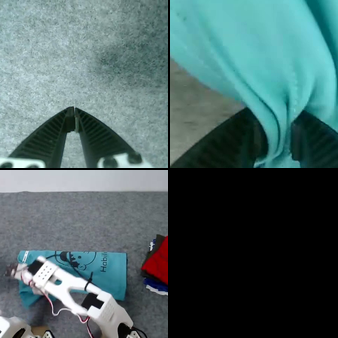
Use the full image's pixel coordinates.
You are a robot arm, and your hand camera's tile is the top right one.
> Estimate the true distance between the spot at pixel (293, 115) and the spot at pixel (192, 124). Report lengths in centimetres.
5.1cm
> Need depth of the spot at pixel (229, 23) from the camera. Report lengths in centimetres.
12.1cm
> What's the depth to the spot at pixel (256, 5)? Report lengths in centimetres.
11.7cm
> Q: distance between the spot at pixel (226, 43) and the spot at pixel (229, 23)? Report lengths in centimetres.
0.7cm
> Work out whether the spot at pixel (226, 43) or the spot at pixel (200, 166) is the more distant one.
the spot at pixel (226, 43)
